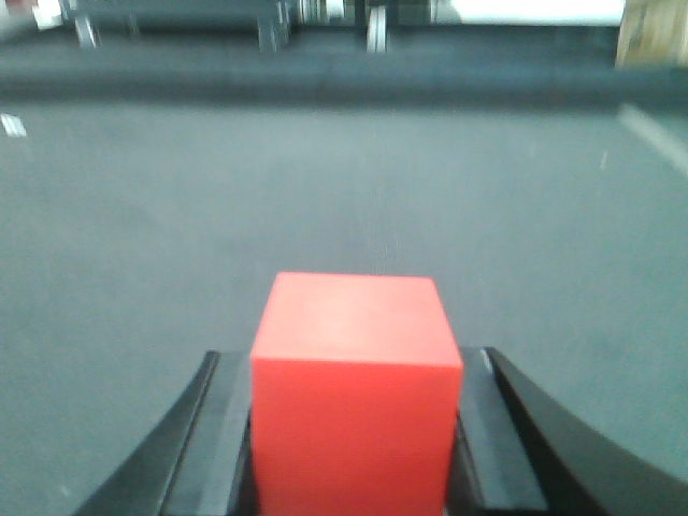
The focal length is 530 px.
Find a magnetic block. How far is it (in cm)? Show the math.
Position in the image: (355, 371)
Edges: (252, 393), (459, 393)
Apparent span = 459 - 252 = 207 px
Real span ≈ 3.4 cm
Depth = focal length * real span / apparent span = 530 * 3.4 / 207 = 8.7 cm
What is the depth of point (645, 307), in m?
0.47
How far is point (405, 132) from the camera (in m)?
0.82
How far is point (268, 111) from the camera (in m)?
0.90
